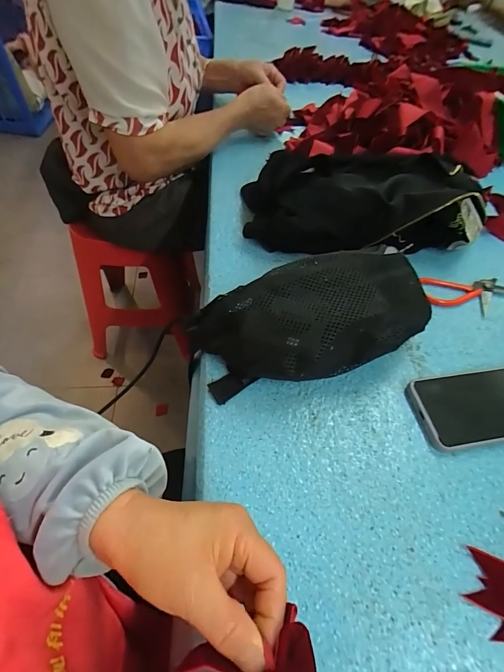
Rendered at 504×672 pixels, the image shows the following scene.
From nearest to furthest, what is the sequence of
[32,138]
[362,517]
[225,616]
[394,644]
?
[225,616], [394,644], [362,517], [32,138]

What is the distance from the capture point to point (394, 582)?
270mm

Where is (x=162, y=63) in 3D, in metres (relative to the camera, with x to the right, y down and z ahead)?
(-0.133, -0.402, 0.507)

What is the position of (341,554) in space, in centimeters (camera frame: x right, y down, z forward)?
(7.3, 17.8, 27.9)

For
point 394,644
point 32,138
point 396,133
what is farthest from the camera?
point 32,138

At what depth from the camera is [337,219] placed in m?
0.468

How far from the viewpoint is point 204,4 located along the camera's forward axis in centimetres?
168.0

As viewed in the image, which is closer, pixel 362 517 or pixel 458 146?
pixel 362 517

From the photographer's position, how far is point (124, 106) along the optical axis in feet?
1.607

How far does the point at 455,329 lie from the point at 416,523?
244 millimetres

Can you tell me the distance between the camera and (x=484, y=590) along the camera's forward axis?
0.876 feet

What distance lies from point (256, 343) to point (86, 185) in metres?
0.578

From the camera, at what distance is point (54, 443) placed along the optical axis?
0.817 feet

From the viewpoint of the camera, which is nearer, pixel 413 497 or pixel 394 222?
pixel 413 497

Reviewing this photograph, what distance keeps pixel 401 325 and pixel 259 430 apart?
173 millimetres

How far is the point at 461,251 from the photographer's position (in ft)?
1.698

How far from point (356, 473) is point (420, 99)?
0.706m

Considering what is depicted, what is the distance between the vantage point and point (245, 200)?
0.554 meters

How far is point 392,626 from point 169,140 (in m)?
0.626

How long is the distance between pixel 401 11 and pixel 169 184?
3.379ft

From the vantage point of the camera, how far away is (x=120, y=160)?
57.1 cm

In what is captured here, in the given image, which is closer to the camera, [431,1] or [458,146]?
[458,146]

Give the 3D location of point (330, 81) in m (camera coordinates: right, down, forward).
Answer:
(0.203, -0.661, 0.892)
